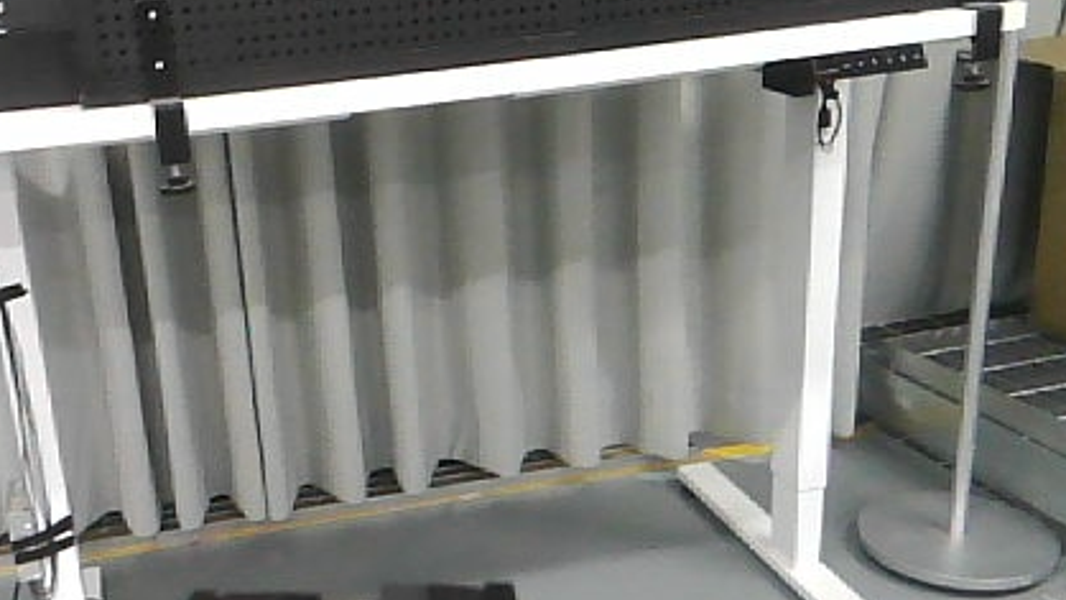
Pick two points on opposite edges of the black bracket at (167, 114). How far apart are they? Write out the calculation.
Real size: about 17.7 cm
Opposite edges: (150, 0), (180, 192)
Size in pixels = sqrt((180 - 150)^2 + (192 - 0)^2) = 194 px
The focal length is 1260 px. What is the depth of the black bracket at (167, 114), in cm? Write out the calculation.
Distance = focal length * real size / size in pixels = 1260 * 17.7 / 194 = 115.0 cm
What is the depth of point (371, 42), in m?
1.218
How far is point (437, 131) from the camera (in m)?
1.967
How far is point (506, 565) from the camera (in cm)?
196.2
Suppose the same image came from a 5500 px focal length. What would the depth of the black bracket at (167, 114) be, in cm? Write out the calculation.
Distance = focal length * real size / size in pixels = 5500 * 17.7 / 194 = 501.8 cm
